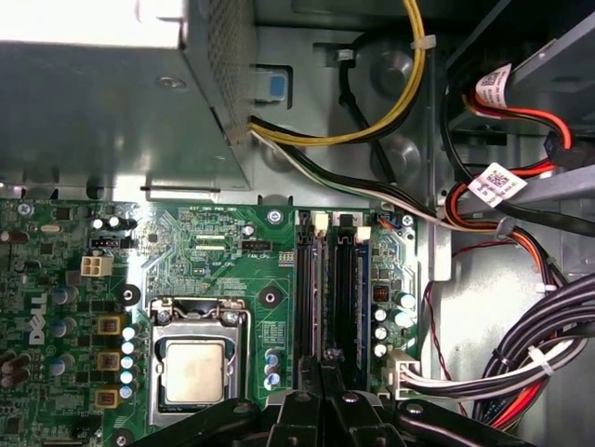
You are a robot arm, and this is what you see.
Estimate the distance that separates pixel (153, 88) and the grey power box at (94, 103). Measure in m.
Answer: 0.020 meters
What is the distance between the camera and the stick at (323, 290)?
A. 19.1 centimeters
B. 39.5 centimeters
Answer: A. 19.1 centimeters
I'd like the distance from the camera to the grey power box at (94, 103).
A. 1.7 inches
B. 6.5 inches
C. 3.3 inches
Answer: C. 3.3 inches
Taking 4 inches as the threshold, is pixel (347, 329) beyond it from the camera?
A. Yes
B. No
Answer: A. Yes
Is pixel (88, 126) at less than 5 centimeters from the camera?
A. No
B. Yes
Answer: A. No
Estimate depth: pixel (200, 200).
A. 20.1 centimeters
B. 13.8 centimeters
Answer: A. 20.1 centimeters
